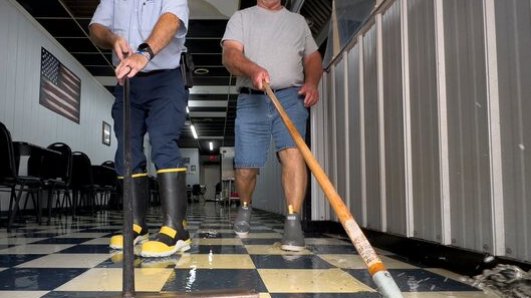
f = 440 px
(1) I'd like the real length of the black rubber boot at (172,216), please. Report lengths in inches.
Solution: Best guess, 15.0 in.
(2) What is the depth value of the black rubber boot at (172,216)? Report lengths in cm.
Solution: I'd estimate 189.6 cm.
